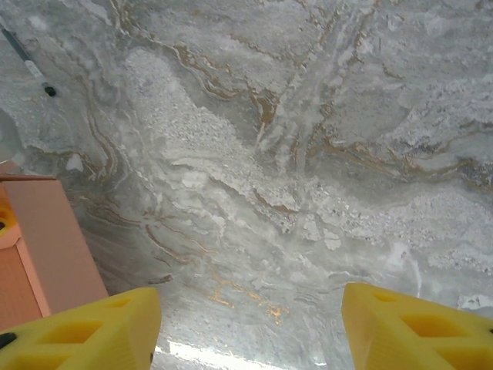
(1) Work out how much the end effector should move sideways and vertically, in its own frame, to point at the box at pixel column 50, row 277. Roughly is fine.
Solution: Left: 13cm, down: 7cm.
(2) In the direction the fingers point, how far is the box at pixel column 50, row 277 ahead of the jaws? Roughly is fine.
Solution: Approx. 8cm.
